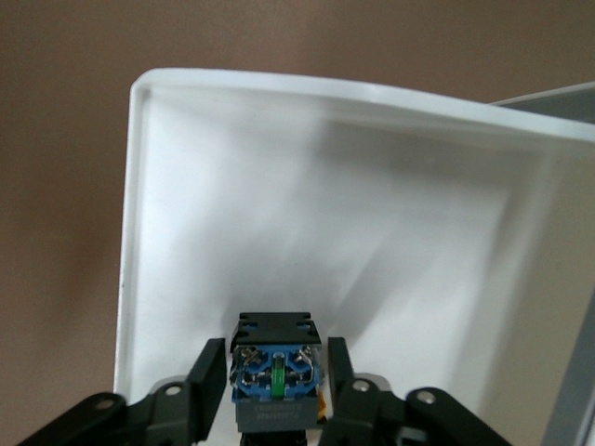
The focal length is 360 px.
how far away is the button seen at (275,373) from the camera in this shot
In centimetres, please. 13.5 centimetres
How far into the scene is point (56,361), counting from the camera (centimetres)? 38.4 centimetres
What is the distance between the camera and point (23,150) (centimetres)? 33.3 centimetres
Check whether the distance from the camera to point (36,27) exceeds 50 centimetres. no
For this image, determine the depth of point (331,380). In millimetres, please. 135 millimetres
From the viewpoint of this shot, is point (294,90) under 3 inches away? no
